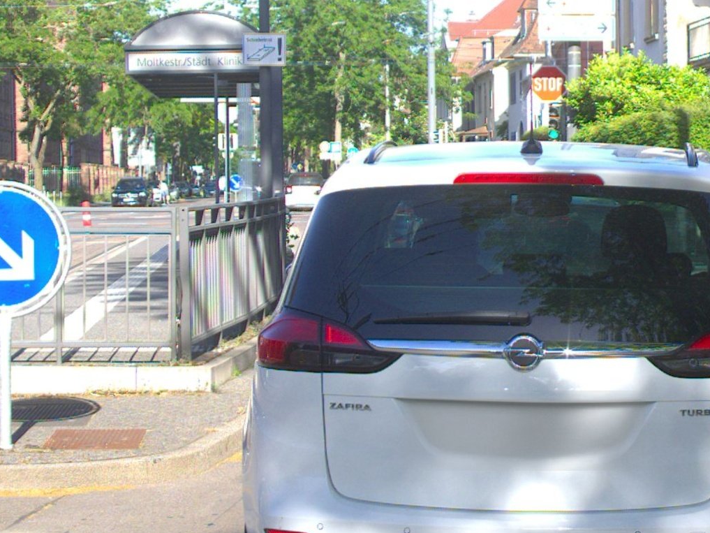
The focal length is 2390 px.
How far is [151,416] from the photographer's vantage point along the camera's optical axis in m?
13.6

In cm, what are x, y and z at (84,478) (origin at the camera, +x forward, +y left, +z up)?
(1162, 130, -101)

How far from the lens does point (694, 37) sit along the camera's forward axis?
63.4 m

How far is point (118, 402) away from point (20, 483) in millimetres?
2990

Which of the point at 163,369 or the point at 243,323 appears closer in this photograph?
the point at 163,369

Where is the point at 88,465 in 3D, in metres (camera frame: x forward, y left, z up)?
(11.58, 1.28, -0.95)

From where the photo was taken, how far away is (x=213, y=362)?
1529 cm

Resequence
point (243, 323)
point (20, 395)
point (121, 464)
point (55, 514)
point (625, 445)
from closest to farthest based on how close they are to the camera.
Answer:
point (625, 445)
point (55, 514)
point (121, 464)
point (20, 395)
point (243, 323)

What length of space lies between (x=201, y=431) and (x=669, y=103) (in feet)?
114

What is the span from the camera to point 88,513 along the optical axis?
10866 millimetres

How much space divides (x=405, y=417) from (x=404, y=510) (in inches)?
10.9

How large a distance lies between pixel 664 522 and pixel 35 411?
7.69m

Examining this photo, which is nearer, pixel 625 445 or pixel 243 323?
pixel 625 445

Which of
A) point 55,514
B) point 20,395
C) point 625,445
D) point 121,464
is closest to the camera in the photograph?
point 625,445

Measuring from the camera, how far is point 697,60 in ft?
208

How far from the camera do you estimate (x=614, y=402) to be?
270 inches

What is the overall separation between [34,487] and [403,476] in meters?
4.96

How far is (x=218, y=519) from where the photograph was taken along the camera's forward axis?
10609mm

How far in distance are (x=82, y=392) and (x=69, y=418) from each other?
1061 mm

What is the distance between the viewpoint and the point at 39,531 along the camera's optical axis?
1017cm

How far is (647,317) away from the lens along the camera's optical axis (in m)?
6.86

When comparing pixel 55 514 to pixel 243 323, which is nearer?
pixel 55 514

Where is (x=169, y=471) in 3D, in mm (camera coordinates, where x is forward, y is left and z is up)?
(11638, 896, -981)
